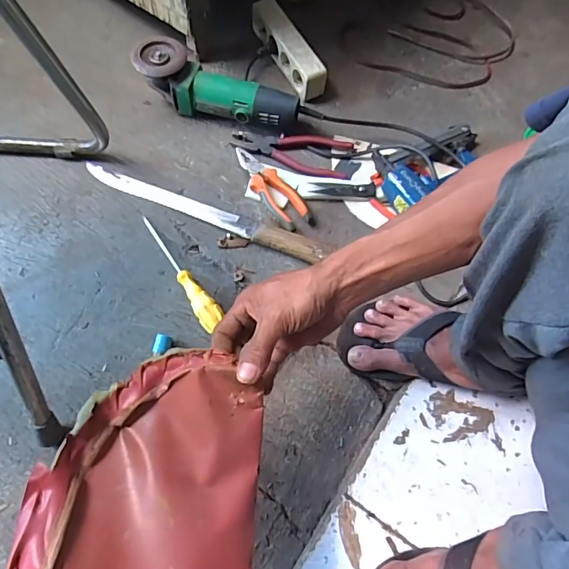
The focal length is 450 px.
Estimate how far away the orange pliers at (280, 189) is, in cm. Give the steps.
Opposite edges: (237, 157), (314, 223)
Actual size across the view ≈ 15.6 cm
Size in the image = √((314 - 237)² + (223 - 157)²) = 101 px
Depth = focal length · actual size / size in the image = 450 · 15.6 / 101 = 69.5 cm
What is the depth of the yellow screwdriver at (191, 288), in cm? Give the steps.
Opposite edges: (146, 217), (213, 332)
Actual size across the view ≈ 18.9 cm
Size in the image = √((213 - 146)² + (332 - 217)²) = 133 px
Depth = focal length · actual size / size in the image = 450 · 18.9 / 133 = 63.9 cm
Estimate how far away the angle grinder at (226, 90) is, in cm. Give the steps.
Opposite edges: (131, 56), (291, 131)
Actual size across the view ≈ 28.5 cm
Size in the image = √((291 - 131)² + (131 - 56)²) = 177 px
Depth = focal length · actual size / size in the image = 450 · 28.5 / 177 = 72.5 cm
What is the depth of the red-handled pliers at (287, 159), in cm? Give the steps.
Opposite edges: (237, 147), (354, 153)
Actual size across the view ≈ 18.9 cm
Size in the image = √((354 - 237)² + (153 - 147)²) = 117 px
Depth = focal length · actual size / size in the image = 450 · 18.9 / 117 = 72.7 cm
